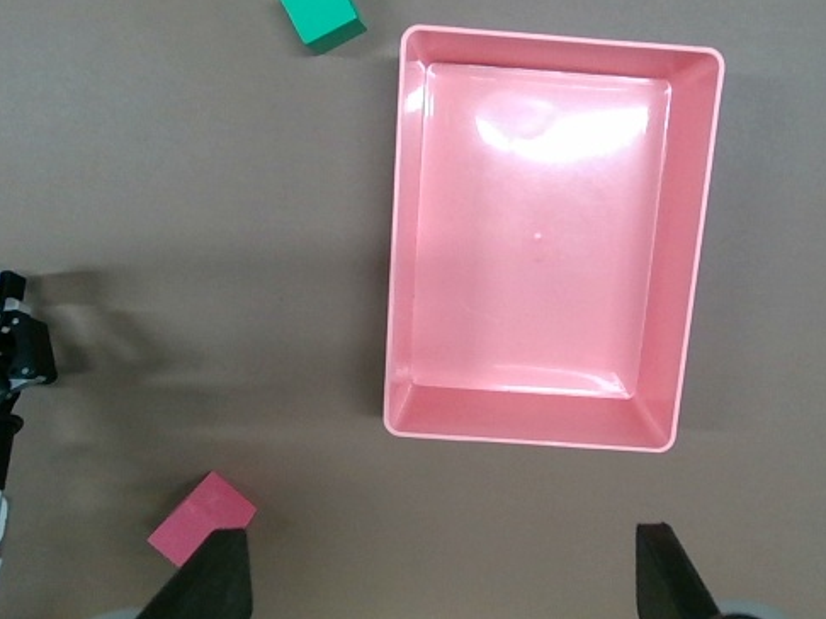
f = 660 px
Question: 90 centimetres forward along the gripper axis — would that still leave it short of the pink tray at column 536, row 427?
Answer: No

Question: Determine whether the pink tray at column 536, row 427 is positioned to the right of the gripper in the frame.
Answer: Yes

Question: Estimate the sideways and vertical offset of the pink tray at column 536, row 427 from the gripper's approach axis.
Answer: Right 5.7 centimetres and down 10.2 centimetres

